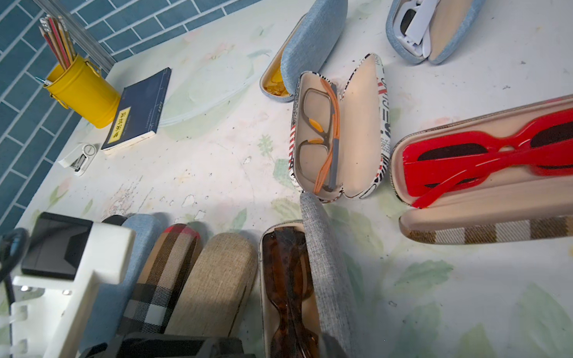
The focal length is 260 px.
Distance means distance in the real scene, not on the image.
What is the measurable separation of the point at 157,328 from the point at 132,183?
0.27 metres

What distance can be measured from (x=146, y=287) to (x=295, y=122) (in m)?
0.23

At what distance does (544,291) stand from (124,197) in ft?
1.65

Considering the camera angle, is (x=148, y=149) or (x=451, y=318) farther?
(x=148, y=149)

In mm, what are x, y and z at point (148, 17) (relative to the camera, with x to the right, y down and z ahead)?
(-370, -397, 696)

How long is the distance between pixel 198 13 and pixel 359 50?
1.599 ft

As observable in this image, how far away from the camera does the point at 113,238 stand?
139mm

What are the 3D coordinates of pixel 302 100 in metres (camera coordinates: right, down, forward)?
(0.017, -0.080, 0.299)

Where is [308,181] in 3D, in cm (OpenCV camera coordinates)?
(2.1, 0.3, 26.0)

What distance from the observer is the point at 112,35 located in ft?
2.46

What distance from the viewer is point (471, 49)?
0.31 metres

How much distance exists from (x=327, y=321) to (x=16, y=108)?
33.33 inches

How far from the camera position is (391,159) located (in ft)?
0.76

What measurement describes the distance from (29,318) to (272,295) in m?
0.15

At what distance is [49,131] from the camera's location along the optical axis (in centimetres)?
65.1

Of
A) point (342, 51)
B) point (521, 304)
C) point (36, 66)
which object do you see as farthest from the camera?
point (36, 66)

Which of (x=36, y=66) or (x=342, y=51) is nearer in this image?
(x=342, y=51)

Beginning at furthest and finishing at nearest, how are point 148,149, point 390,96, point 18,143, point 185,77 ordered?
point 18,143 > point 185,77 > point 148,149 > point 390,96

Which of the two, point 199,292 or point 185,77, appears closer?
point 199,292

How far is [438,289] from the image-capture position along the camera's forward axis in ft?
0.68

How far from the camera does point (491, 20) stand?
325 millimetres

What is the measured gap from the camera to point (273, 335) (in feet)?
0.63

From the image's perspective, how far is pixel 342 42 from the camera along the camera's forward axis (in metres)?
0.40
